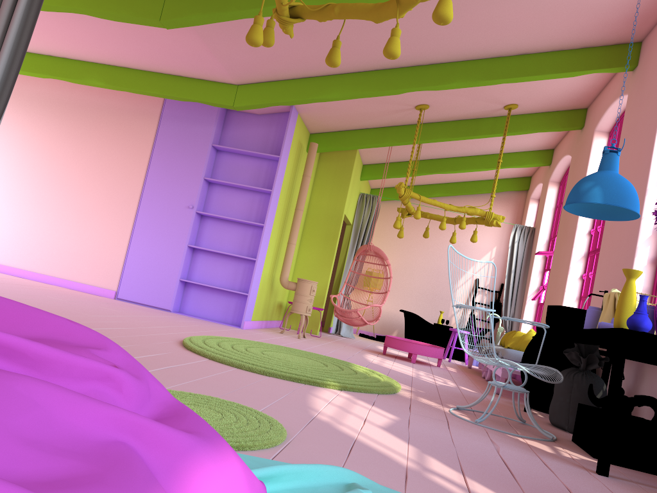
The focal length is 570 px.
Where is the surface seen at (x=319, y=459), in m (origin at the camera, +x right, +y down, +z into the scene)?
(-0.03, 0.81, 2.24)

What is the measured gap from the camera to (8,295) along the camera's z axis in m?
5.48

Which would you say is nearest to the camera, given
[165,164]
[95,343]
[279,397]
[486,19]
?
[95,343]

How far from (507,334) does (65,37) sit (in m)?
7.11

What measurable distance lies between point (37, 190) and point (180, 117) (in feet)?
7.63

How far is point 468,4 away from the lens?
17.6ft

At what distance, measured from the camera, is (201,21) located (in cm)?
497

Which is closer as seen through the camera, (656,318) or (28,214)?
(656,318)

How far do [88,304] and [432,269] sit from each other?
26.0 feet

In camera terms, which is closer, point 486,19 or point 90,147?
point 486,19

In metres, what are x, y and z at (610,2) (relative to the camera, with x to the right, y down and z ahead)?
(2.70, -2.40, 5.45)

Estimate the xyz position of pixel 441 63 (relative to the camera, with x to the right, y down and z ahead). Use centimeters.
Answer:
(131, -220, 660)

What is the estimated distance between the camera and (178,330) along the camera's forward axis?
18.6ft

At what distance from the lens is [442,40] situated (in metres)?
6.05

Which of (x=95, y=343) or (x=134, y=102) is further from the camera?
(x=134, y=102)

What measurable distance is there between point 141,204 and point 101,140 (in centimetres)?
114

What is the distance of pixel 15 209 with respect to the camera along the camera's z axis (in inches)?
319

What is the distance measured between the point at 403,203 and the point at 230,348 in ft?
13.5

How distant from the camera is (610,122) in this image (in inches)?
293

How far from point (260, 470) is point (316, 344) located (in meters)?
5.95

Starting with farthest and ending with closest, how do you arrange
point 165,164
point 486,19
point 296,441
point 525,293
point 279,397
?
point 525,293 > point 165,164 > point 486,19 > point 279,397 > point 296,441

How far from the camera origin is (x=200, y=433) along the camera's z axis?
1227 millimetres

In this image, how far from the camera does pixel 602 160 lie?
14.1ft
